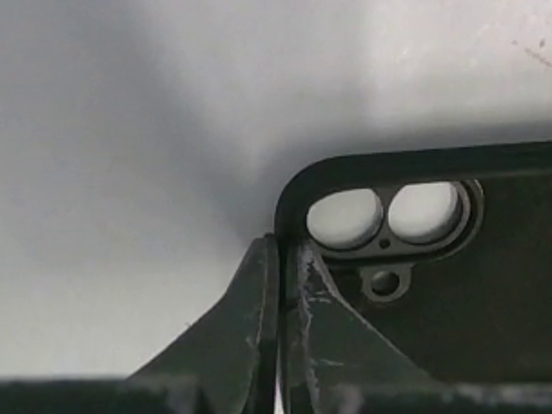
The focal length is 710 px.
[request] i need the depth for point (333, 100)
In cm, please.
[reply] 14.2
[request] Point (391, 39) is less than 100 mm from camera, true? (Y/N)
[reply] N
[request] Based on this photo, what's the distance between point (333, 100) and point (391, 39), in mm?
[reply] 17
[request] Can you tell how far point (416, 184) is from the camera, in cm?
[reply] 15.1
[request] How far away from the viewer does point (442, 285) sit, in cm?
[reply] 16.4
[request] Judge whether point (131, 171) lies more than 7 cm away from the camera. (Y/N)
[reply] Y
